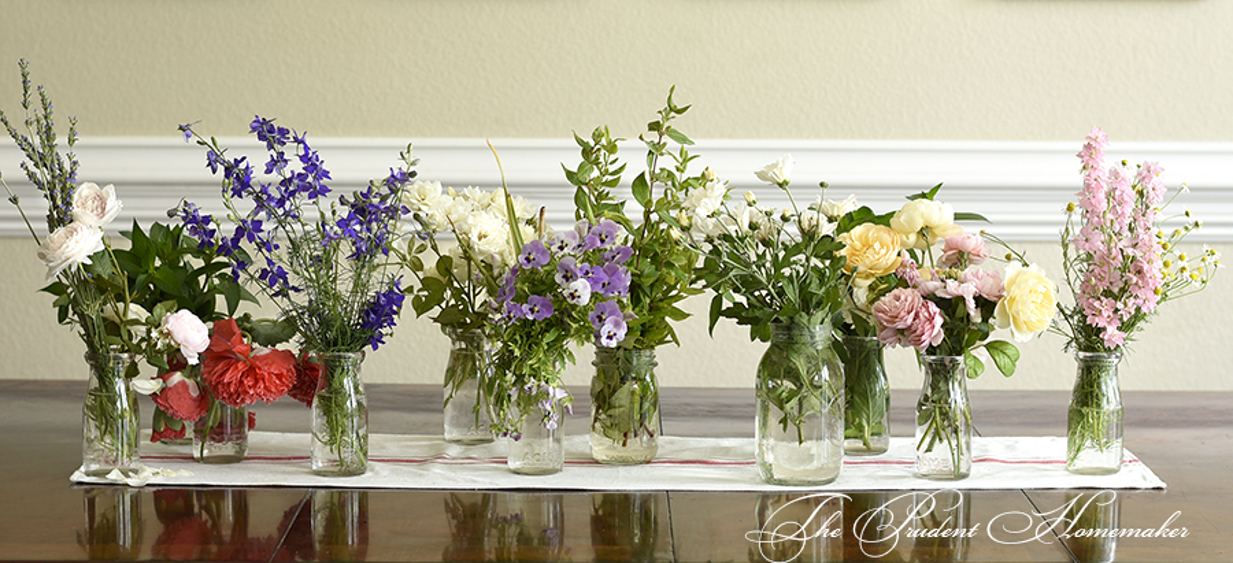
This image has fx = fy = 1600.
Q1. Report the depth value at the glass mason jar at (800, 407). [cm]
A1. 171.4 cm

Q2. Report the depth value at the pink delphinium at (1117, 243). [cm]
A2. 171.9 cm

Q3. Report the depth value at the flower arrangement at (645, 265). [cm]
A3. 176.8 cm

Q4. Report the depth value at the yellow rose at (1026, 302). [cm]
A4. 169.8 cm

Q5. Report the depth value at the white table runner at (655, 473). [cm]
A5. 180.7 cm

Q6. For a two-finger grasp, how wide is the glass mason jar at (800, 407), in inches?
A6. 3.6 in

